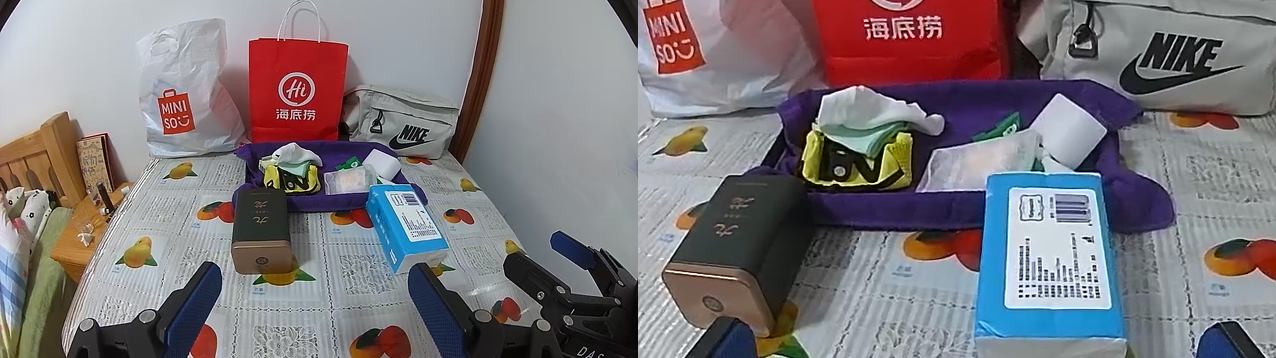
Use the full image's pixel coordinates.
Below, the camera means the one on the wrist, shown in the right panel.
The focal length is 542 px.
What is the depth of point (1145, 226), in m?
0.44
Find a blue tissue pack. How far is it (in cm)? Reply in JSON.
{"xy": [1049, 270], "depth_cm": 33.2}
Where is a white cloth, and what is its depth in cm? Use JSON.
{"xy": [870, 108], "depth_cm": 50.7}
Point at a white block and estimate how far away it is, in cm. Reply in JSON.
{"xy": [1070, 126], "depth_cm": 47.4}
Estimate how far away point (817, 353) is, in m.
0.35
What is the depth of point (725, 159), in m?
0.57
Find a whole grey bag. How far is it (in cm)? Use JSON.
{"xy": [1168, 31], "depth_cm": 55.2}
